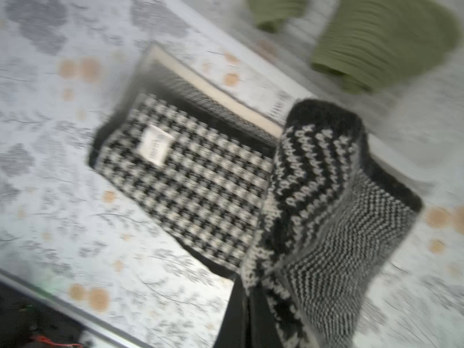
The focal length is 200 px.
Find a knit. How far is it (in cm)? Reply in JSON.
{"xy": [384, 40], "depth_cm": 21.8}
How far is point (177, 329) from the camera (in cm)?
31.7
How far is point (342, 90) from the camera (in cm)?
28.1
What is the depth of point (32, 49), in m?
0.33
